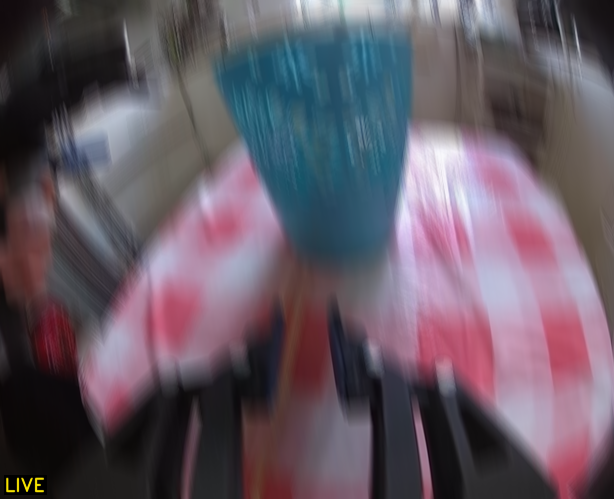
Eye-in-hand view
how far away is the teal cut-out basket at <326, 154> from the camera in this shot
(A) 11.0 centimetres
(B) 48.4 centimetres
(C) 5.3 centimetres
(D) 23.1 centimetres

(A)

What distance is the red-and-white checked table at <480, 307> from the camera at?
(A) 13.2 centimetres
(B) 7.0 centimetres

(A)

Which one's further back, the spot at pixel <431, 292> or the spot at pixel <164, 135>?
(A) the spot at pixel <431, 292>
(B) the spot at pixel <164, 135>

(B)

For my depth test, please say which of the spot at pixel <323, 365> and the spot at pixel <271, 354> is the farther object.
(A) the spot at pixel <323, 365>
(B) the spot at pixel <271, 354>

(A)

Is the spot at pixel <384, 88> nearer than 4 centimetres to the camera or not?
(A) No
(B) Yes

(A)

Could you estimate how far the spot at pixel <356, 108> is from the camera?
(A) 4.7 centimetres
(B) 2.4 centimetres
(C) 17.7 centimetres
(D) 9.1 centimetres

(D)

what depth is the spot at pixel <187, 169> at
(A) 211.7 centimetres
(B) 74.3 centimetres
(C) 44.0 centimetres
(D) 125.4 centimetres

(D)

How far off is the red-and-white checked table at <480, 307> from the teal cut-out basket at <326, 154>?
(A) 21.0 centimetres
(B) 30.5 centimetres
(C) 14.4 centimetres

(C)

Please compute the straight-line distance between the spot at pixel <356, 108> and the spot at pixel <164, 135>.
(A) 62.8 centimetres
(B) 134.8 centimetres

(B)

